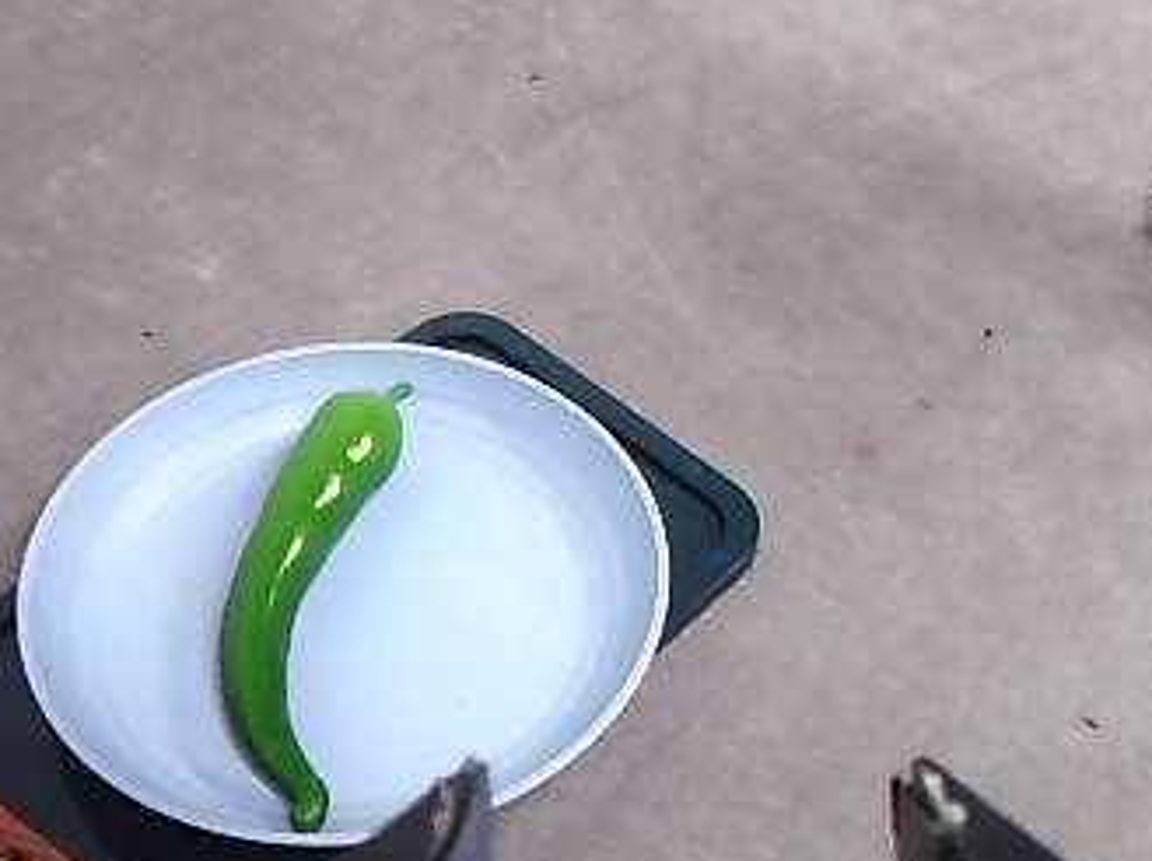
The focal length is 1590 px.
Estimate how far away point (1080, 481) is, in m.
0.60
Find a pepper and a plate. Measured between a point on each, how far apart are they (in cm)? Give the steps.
Pepper: pixel (341, 460), depth ≈ 54.8 cm
Plate: pixel (481, 617), depth ≈ 53.1 cm
Gap in the image plane ≈ 7.3 cm
Depth gap = 54.8 − 53.1 = 1.7 cm
Straight-line distance = √(gap in the image plane² + depth gap²) = √(7.3² + 1.7²) = 7.5 cm
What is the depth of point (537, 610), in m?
0.54
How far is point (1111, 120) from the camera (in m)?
0.75
